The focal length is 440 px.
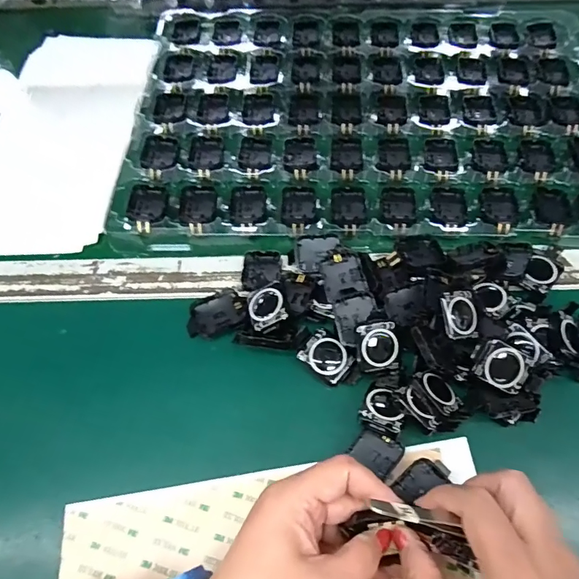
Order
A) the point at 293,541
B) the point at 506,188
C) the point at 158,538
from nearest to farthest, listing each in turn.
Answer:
the point at 293,541, the point at 158,538, the point at 506,188

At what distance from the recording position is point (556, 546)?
0.609ft

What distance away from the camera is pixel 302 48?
530 mm

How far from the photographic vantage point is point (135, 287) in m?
0.391

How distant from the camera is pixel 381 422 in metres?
0.289

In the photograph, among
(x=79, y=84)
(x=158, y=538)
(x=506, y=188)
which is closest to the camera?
(x=158, y=538)

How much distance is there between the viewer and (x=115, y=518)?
295 mm

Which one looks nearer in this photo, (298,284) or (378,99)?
(298,284)

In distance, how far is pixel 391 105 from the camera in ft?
1.554

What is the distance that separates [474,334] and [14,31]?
0.765 meters

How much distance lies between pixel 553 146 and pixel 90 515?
20.17 inches

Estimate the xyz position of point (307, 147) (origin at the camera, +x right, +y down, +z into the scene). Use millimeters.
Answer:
(19, -139, 450)

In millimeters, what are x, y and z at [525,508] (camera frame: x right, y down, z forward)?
(115, 106, 195)

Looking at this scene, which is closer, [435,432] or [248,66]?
[435,432]

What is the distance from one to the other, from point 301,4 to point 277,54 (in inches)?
4.03

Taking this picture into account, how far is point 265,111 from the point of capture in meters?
0.481

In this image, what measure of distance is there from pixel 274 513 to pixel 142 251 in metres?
0.272

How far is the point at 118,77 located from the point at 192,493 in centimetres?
53.3

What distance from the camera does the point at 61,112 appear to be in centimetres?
55.5

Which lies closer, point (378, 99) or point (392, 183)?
point (392, 183)

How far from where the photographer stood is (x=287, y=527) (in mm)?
206

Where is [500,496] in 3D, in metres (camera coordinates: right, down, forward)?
(0.106, 0.104, 0.203)

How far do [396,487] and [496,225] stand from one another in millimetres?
245
